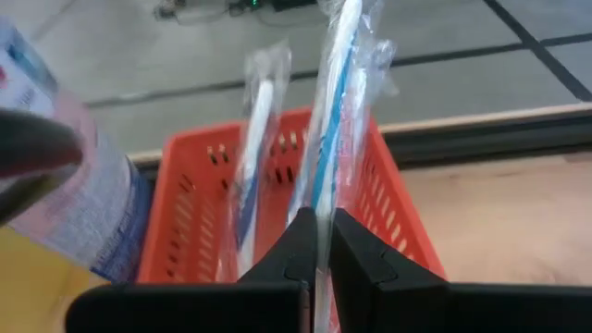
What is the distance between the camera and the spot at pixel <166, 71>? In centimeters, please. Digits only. 212.2
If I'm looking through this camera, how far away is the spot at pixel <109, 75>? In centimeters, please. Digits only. 220.7
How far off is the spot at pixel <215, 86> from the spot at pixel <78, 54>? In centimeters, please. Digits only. 152.7
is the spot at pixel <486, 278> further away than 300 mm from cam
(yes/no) no
